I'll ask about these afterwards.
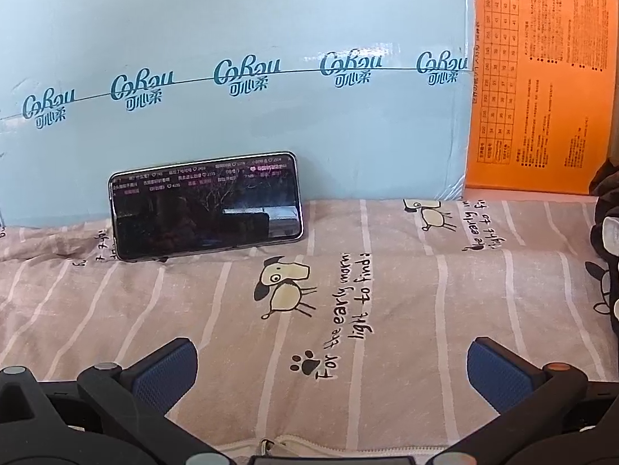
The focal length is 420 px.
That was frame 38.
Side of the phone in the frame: left.
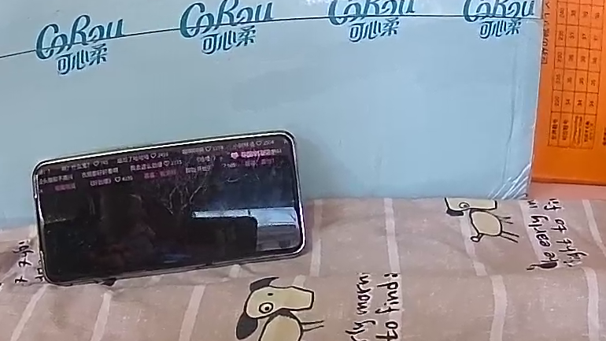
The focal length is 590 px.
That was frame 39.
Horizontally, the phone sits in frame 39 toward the left.
